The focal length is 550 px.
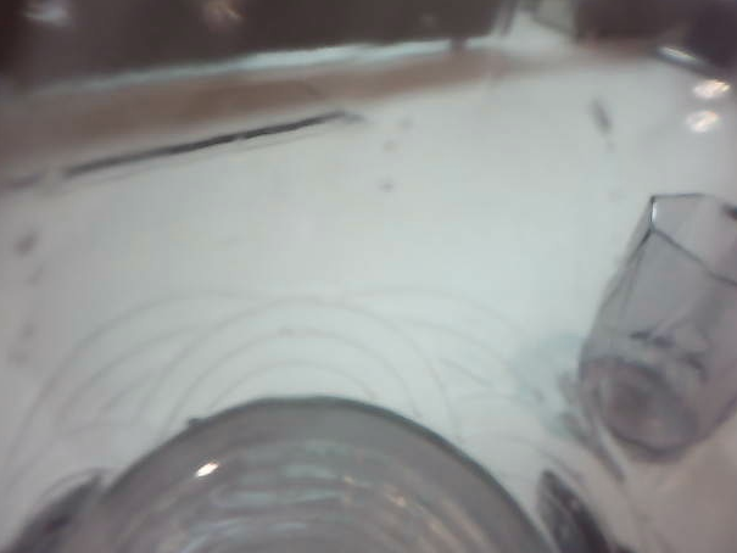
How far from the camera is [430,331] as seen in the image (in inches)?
11.80

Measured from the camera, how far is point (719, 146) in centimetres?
60.1

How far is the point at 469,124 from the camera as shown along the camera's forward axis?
0.541 metres

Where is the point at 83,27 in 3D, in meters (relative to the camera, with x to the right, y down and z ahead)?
(-0.227, -0.199, 0.443)

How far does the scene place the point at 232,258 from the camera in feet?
1.056

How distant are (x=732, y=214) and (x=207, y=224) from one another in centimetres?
28.0

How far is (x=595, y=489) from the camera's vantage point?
238 mm

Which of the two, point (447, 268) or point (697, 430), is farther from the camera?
point (447, 268)

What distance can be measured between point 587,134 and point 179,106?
39.9cm

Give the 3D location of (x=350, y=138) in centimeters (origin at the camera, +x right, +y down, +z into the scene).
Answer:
(-1.6, -11.9, 47.4)

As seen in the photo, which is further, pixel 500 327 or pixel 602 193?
pixel 602 193

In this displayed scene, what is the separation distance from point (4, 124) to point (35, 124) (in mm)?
20

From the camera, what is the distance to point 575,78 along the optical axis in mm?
721

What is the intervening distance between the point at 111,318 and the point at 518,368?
0.674 feet

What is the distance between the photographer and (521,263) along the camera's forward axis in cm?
36.5

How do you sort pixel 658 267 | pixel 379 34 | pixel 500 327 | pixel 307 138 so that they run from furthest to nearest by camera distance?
pixel 379 34, pixel 307 138, pixel 500 327, pixel 658 267

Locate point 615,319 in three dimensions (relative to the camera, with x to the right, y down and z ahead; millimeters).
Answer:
(111, 19, 248)

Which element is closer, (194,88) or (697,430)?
(697,430)

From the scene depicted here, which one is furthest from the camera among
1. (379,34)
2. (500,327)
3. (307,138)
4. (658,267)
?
(379,34)

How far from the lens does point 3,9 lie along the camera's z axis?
1.306ft

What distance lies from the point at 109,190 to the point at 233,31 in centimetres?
25.3

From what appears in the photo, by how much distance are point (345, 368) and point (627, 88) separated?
0.645 metres

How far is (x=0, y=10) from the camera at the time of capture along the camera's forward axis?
1.305ft
